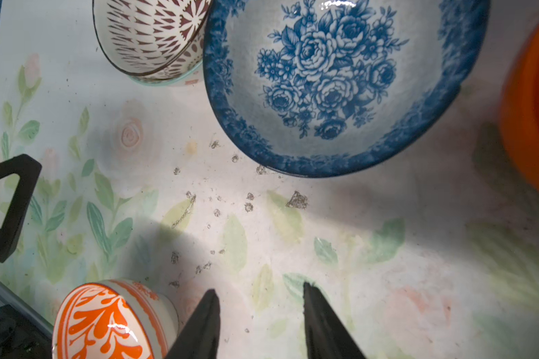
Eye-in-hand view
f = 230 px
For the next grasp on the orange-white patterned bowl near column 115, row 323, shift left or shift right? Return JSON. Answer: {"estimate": "left"}
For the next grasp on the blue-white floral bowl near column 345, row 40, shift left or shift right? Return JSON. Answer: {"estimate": "right"}
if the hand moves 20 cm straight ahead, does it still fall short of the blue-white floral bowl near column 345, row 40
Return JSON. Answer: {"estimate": false}
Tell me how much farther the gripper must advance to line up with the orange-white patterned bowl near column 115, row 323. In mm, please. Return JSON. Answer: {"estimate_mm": 72}
